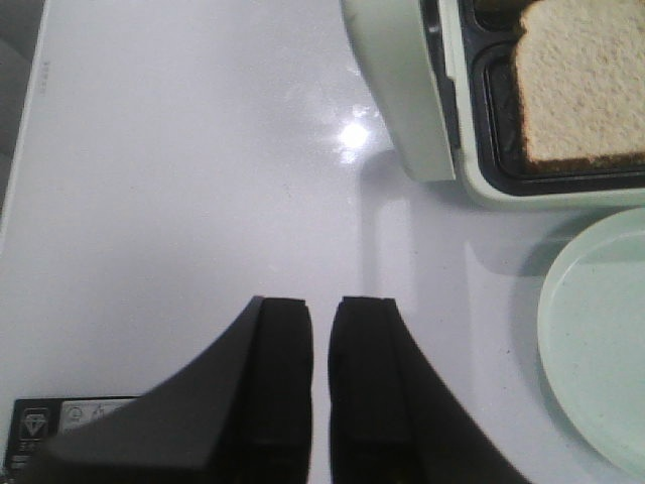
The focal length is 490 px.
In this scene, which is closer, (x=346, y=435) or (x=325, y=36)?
(x=346, y=435)

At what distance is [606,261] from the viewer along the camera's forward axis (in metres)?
0.362

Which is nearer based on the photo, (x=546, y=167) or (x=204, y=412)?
(x=204, y=412)

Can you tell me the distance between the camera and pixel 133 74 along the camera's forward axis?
0.510m

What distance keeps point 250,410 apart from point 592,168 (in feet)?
1.086

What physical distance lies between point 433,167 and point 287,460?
0.237 metres

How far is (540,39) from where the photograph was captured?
36.9cm

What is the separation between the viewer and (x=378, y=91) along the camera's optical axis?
8.89 inches

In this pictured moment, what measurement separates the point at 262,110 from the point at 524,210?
0.254 meters

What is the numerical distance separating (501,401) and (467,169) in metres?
0.165

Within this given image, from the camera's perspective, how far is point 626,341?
0.344 m

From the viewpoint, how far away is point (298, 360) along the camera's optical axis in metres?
0.090

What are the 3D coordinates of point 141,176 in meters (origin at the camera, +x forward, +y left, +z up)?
(0.467, 0.171, 0.040)

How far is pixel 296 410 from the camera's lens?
77 millimetres

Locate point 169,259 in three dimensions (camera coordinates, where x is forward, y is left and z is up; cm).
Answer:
(43.5, 13.5, -3.5)

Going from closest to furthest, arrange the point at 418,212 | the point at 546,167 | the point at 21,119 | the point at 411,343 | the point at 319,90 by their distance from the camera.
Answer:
the point at 411,343, the point at 546,167, the point at 418,212, the point at 319,90, the point at 21,119

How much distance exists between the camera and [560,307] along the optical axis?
356mm

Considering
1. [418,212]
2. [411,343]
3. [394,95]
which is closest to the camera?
[411,343]

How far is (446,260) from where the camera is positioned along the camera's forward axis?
39.1 centimetres

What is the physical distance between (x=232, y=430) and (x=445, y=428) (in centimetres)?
3.1

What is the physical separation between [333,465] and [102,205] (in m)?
0.442

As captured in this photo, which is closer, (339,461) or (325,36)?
(339,461)

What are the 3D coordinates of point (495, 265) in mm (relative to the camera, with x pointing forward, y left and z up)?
(382, -132, -36)
